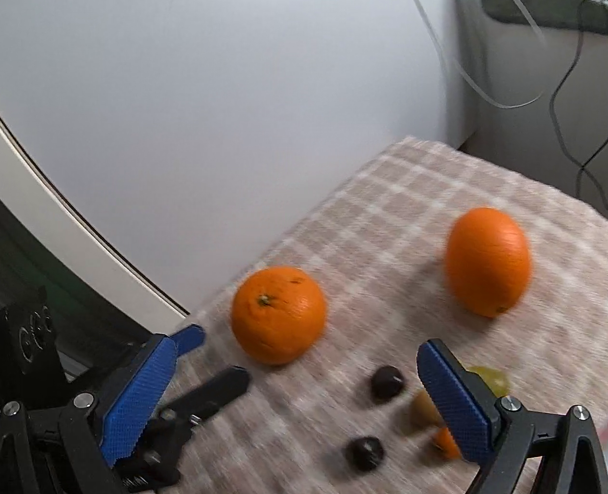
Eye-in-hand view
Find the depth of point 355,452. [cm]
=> 13.9 centimetres
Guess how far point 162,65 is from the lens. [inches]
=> 7.4 inches
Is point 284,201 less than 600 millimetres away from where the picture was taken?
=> Yes
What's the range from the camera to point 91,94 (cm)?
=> 16.3 centimetres
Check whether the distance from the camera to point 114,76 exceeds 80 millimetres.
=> Yes
